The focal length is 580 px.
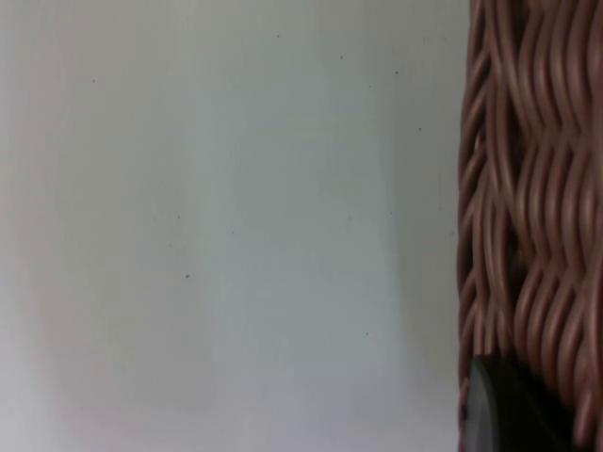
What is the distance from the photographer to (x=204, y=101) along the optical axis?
25.2 cm

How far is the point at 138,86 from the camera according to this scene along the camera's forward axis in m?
0.24

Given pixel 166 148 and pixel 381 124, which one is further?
pixel 381 124

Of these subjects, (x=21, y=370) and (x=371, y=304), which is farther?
(x=371, y=304)

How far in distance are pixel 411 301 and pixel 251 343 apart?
0.288ft

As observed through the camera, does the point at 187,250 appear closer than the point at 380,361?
Yes

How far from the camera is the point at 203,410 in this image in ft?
0.86

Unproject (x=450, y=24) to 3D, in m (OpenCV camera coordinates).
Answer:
(0.074, -0.108, 0.297)

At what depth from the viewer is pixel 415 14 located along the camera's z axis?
288 mm

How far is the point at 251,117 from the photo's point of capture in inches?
10.24

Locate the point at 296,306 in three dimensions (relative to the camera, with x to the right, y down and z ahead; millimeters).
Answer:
(-4, 34, 276)

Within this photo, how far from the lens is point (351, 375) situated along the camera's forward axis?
0.29 metres

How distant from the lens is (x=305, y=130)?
271 millimetres

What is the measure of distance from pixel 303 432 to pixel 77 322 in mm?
119

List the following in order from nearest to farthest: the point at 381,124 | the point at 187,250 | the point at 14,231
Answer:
the point at 14,231 → the point at 187,250 → the point at 381,124

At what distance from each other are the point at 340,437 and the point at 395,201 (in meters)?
0.12

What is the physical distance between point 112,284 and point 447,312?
171 millimetres

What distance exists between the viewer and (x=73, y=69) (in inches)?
9.09

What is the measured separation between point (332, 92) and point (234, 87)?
1.88 inches

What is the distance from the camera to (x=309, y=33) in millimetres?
268

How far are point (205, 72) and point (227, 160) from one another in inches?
1.53

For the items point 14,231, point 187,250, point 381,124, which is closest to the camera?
point 14,231

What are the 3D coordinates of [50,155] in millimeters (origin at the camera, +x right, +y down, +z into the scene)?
(-101, -32, 230)
